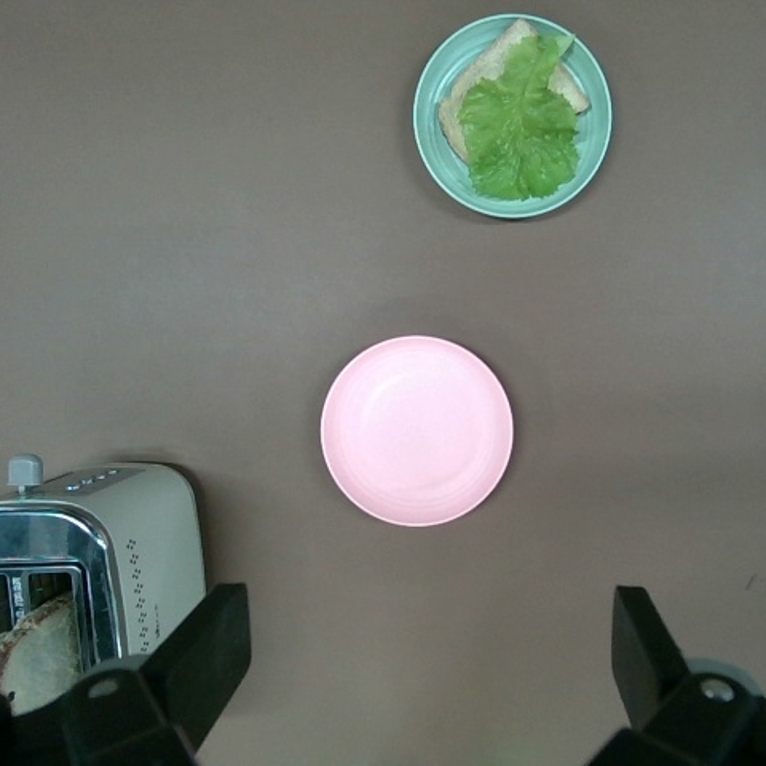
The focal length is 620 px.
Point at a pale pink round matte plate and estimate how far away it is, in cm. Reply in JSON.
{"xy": [417, 414], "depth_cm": 65.5}
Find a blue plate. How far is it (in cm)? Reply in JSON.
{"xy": [469, 40], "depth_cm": 61.6}
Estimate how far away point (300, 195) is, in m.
0.641
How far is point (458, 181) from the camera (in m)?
0.629
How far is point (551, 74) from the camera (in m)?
0.600
